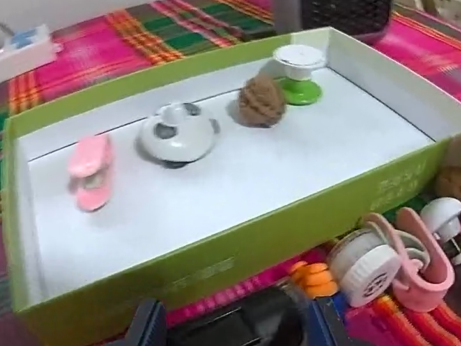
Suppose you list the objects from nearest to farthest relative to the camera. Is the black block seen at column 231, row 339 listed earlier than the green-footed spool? yes
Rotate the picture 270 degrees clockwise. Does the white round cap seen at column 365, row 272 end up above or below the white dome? above
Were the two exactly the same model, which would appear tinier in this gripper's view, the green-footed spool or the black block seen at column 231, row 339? the green-footed spool
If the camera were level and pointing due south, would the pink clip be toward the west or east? east
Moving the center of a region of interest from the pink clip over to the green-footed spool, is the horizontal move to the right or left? right
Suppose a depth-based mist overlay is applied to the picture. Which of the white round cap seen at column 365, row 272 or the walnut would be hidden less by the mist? the white round cap
